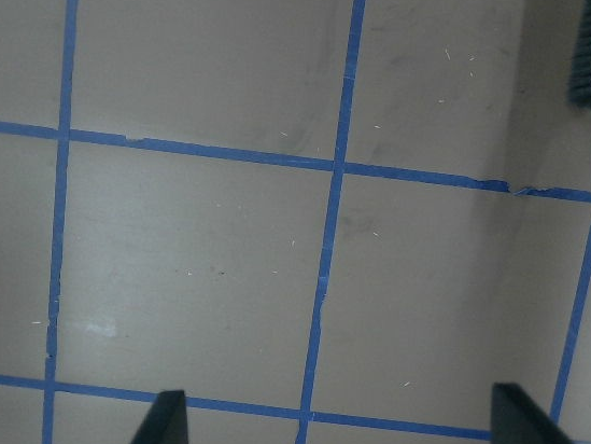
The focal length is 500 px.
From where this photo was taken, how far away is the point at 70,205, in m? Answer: around 0.449m
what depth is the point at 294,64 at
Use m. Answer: around 0.428m
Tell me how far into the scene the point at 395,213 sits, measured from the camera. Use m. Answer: around 0.448m
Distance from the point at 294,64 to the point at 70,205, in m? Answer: around 0.235m
